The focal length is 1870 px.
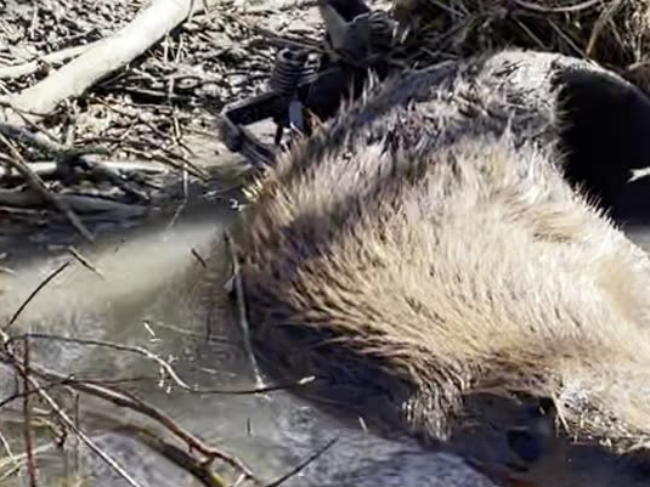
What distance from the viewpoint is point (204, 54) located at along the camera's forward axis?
22.5 feet

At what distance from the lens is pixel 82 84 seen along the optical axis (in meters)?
6.35

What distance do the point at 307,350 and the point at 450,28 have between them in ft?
6.24

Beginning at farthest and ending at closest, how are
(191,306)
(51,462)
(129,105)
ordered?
(129,105)
(191,306)
(51,462)

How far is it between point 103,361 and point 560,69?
1.75 meters

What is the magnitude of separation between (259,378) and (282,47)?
6.86 ft

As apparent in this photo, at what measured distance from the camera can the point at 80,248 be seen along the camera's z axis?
5672 mm

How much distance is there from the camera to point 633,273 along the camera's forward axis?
17.6 ft

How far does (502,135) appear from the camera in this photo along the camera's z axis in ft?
18.4

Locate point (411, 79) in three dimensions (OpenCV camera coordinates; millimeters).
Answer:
(264, -505, 5809)

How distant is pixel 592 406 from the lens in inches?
178

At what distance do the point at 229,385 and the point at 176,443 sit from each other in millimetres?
380

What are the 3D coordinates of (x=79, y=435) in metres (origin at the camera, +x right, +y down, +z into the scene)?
(-0.52, 0.41, 3.94)

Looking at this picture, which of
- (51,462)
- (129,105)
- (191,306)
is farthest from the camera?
(129,105)

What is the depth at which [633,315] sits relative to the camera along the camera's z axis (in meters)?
5.19

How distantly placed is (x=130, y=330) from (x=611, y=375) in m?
1.37

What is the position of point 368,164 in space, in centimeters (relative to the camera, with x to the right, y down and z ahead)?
(13, -23, 544)

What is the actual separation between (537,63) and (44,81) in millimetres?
1666

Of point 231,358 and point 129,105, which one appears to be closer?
point 231,358

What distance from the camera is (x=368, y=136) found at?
219 inches

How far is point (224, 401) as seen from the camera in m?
4.79

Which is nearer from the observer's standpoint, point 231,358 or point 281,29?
point 231,358
